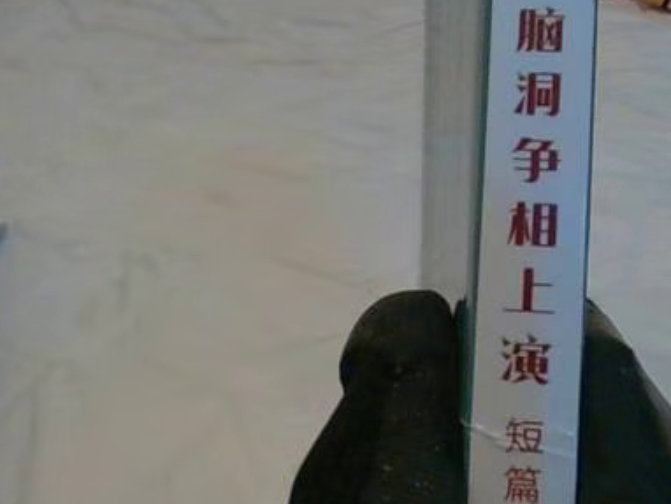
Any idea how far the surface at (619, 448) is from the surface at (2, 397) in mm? 411 mm
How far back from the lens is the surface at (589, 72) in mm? 64 mm
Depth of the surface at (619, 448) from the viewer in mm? 59 mm
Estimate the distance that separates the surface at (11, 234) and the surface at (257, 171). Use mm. 184 mm
